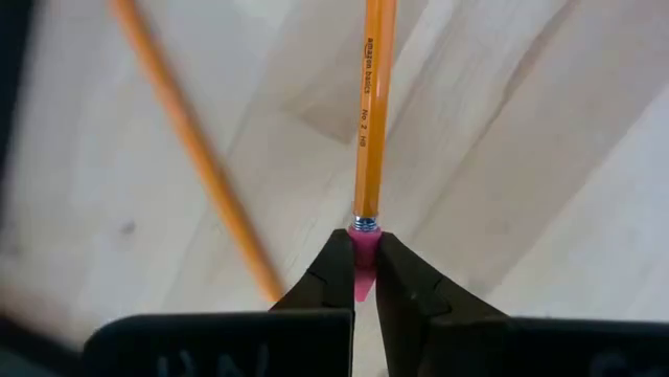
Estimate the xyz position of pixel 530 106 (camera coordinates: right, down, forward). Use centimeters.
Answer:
(7.9, -3.5, 13.7)

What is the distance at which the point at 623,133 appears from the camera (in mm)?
135

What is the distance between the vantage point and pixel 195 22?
0.143 m

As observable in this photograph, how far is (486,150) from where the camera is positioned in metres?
0.144

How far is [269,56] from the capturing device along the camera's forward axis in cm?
14.3

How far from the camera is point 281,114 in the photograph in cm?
15.0

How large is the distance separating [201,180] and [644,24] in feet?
0.630

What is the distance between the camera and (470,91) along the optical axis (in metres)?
0.138

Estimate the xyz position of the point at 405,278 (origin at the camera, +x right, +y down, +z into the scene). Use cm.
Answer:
(1.5, 1.9, 7.4)

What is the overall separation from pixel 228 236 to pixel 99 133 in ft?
0.260

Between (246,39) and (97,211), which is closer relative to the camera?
(246,39)

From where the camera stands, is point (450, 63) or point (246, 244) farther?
point (246, 244)

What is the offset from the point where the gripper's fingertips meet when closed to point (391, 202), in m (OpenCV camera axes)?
(0.015, -0.014, 0.047)

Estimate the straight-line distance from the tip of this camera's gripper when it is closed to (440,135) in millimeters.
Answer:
65

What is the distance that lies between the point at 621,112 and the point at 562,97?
0.077 feet

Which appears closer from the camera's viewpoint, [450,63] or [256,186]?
[450,63]

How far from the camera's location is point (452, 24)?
0.132 meters

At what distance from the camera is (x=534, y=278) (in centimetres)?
15.8

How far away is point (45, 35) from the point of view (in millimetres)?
151

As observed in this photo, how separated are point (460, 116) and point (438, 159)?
0.78 inches

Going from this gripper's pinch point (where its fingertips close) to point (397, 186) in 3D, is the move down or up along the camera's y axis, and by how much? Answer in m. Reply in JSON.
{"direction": "up", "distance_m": 0.022}

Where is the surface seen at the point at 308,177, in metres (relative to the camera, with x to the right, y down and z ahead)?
(-0.013, -0.007, 0.157)

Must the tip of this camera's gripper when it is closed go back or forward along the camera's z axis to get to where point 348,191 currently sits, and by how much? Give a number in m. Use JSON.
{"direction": "forward", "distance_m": 0.047}

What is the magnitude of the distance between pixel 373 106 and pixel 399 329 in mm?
52

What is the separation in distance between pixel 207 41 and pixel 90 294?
0.522 ft
